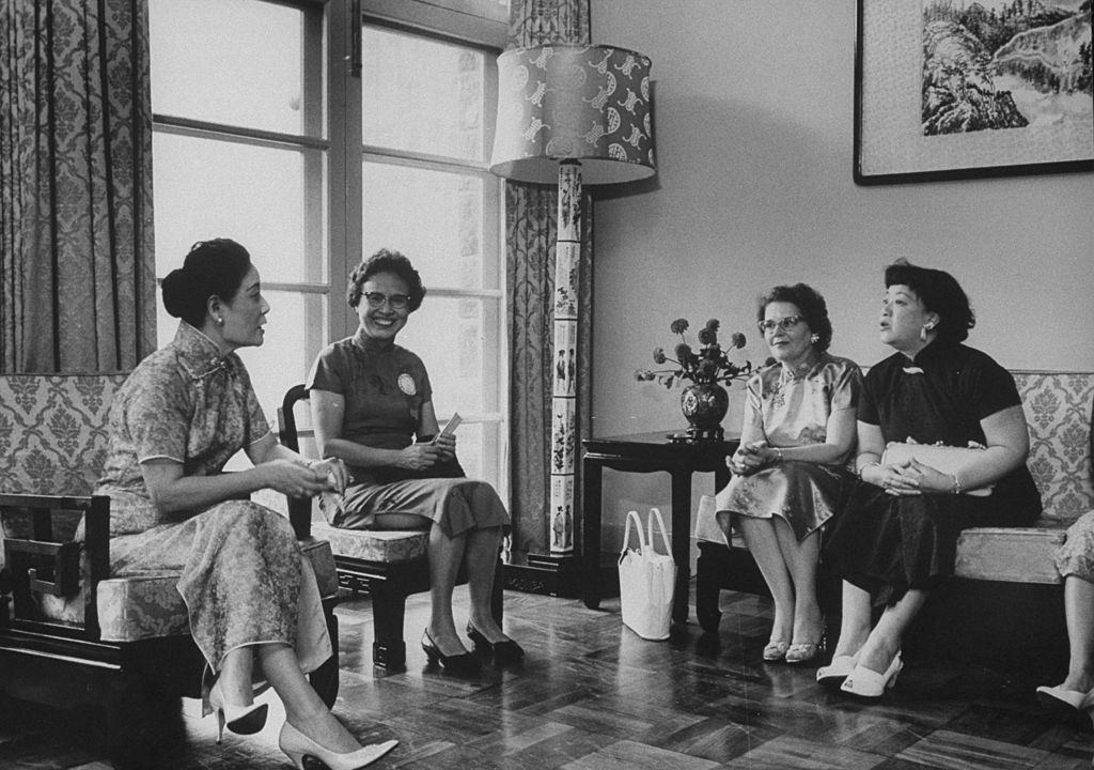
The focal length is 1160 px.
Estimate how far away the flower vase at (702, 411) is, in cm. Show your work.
Edge pixels: (705, 383), (705, 439)
True span ~ 19.3 cm
Span in pixels = 439 - 383 = 56 px
Distance from the camera = focal length * true span / span in pixels = 1160 * 19.3 / 56 = 399.8 cm
